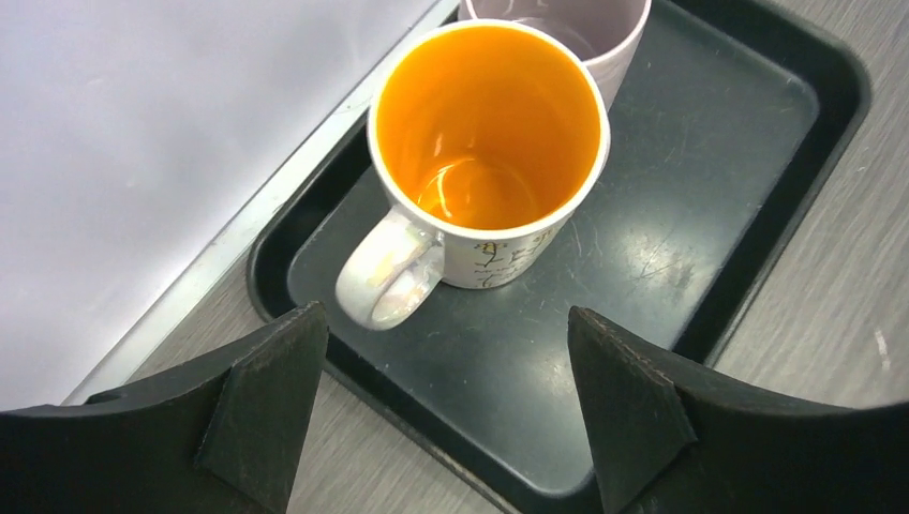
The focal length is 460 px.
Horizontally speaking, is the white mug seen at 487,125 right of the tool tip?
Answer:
yes
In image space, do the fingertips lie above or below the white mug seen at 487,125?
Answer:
below
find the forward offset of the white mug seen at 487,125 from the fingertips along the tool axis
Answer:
127 millimeters
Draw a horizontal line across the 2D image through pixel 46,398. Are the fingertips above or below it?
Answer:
above
